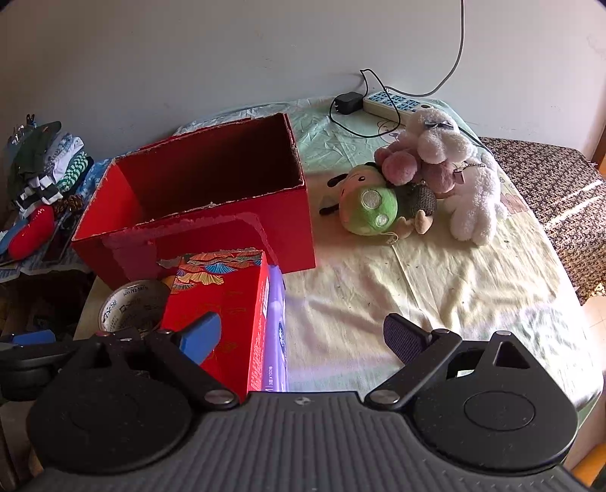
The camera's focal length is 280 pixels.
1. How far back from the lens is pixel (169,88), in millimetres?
Roughly 616 millimetres from the viewpoint.
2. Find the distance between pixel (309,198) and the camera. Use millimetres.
438 millimetres from the camera.
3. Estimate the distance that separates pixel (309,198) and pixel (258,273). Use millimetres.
Just about 239 millimetres.
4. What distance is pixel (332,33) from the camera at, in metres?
Approximately 0.541 metres.
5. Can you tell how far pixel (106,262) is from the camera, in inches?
I'd say 11.1 inches.
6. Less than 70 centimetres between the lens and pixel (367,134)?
yes
